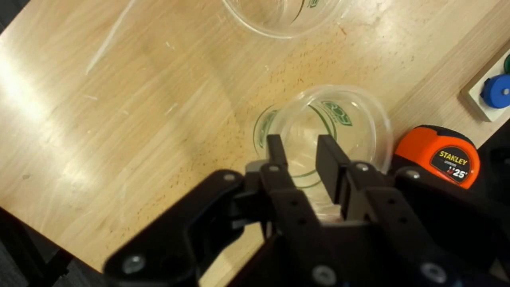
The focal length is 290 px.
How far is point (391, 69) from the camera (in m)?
0.323
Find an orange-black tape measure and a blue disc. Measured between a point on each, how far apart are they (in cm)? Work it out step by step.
Orange-black tape measure: at (434, 146), depth ≈ 29.6 cm
Blue disc: at (495, 95), depth ≈ 32.3 cm
Offset in the image plane ≈ 10.1 cm
Depth offset = 32.3 − 29.6 = 2.7 cm
Distance = √(offset in the image plane² + depth offset²) = √(10.1² + 2.7²) = 10.5 cm
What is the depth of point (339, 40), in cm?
31.2
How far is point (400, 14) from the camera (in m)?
0.315
